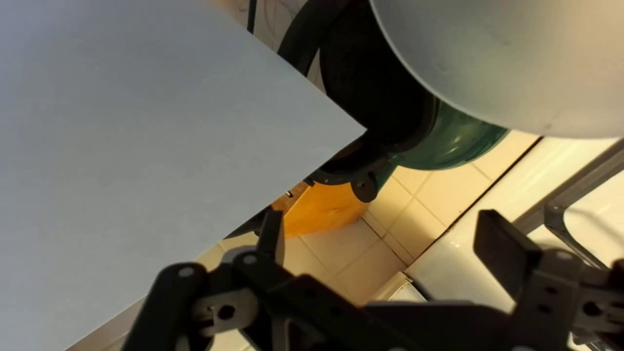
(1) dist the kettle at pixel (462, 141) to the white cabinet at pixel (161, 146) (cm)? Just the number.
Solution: 23.0
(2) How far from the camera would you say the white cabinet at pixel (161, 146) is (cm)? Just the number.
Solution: 21.3
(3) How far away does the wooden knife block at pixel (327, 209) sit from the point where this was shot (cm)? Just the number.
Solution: 44.4
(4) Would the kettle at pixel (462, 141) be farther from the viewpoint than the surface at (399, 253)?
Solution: No
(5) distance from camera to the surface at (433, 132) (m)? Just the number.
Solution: 0.294
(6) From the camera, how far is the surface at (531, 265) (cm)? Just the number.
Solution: 11.9
